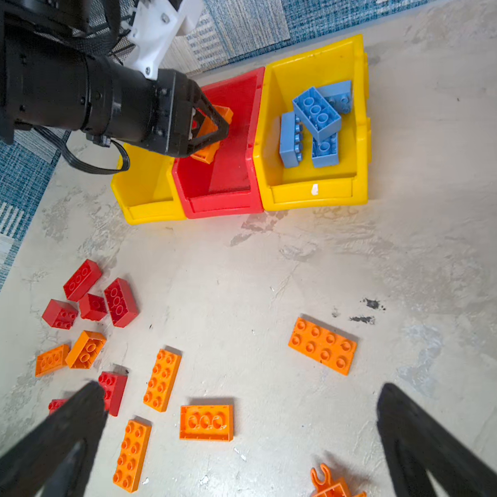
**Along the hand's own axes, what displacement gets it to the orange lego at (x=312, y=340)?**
Right by 7.9 cm, down by 12.9 cm and forward by 15.8 cm.

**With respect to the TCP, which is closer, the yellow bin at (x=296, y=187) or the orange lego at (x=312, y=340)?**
The orange lego.

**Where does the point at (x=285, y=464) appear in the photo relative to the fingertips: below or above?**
Below.

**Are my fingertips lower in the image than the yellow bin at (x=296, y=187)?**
Yes.

